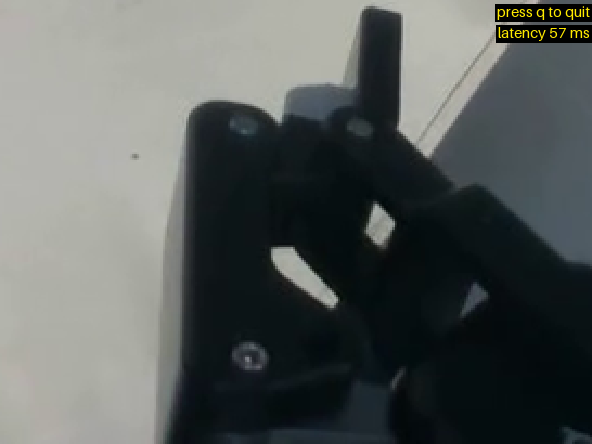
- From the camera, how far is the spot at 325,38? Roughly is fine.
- 67 cm from the camera.
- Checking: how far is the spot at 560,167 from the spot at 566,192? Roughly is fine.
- It's about 3 cm.
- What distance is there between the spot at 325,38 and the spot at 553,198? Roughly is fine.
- 86 cm
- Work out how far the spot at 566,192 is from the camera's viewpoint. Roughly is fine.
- Somewhere near 146 cm.
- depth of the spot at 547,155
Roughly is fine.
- Its depth is about 148 cm.
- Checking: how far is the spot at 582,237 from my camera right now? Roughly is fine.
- The spot at 582,237 sits about 145 cm away.
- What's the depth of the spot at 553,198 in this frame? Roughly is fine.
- I'd say 147 cm.
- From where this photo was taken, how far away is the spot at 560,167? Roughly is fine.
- 147 cm.
